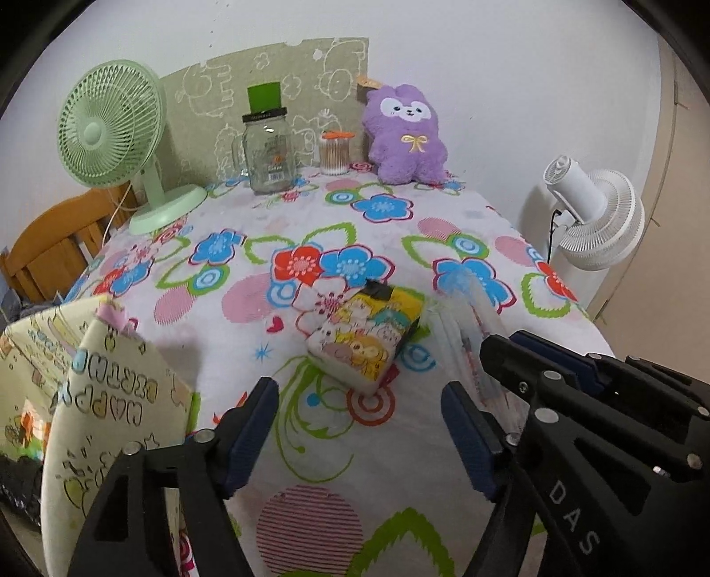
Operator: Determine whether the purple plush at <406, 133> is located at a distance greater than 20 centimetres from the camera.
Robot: yes
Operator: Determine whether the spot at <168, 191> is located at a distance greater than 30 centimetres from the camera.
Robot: yes
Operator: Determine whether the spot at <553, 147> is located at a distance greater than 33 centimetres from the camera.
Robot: yes
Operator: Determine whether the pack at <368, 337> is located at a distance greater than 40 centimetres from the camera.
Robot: no
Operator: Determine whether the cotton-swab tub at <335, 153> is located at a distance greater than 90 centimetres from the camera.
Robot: no
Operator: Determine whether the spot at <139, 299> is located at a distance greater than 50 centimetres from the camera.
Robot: no
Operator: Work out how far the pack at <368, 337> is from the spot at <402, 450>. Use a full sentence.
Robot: From the pack at <368, 337> to the spot at <402, 450> it is 7.0 centimetres.
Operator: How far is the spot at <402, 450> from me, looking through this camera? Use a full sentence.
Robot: Seen from the camera, the spot at <402, 450> lies at a depth of 13.9 centimetres.
